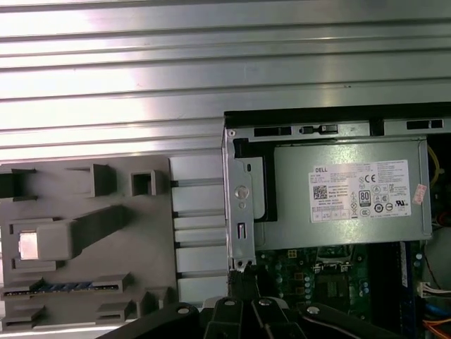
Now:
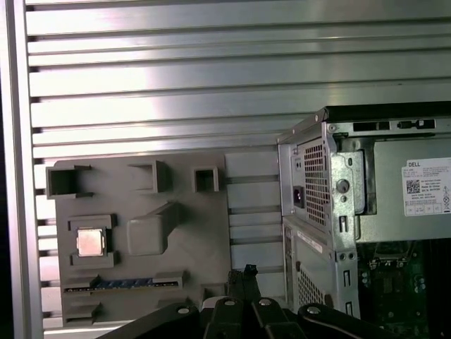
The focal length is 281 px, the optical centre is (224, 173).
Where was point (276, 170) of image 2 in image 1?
[221, 173]
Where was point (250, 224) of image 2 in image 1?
[195, 227]
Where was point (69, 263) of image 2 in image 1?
[11, 267]
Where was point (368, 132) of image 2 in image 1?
[269, 137]
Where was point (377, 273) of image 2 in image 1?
[320, 277]
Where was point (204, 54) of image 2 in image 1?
[150, 56]
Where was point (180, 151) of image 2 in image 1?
[125, 154]
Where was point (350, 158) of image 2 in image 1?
[249, 164]
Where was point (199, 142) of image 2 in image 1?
[144, 145]
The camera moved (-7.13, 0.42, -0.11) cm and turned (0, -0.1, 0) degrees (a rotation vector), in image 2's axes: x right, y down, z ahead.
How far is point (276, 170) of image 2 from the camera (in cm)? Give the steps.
Match in image 1: (221, 173)
Lens distortion: small
Without the rotation = (221, 173) rotated by (0, 0.1, 0) degrees = (221, 173)
Parallax in x = 221 − 276 = -55 px
Pixels from centre = 221 − 224 = -3 px
Depth = (focal length × move right − pixels from centre × move ahead) / parallax = (281 × (-7.13) − (-3) × (-0.11)) / (-55) = (-2003.53 − 0.33) / (-55) = -2003.86 / (-55) = 36.4 cm
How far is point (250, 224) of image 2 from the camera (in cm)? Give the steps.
Match in image 1: (195, 227)
Lens distortion: small
Without the rotation = (195, 227) rotated by (0, 0.1, 0) degrees = (195, 227)
Parallax in x = 195 − 250 = -55 px
Pixels from centre = 195 − 224 = -29 px
Depth = (focal length × move right − pixels from centre × move ahead) / parallax = (281 × (-7.13) − (-29) × (-0.11)) / (-55) = (-2003.53 − 3.19) / (-55) = -2006.72 / (-55) = 36.5 cm
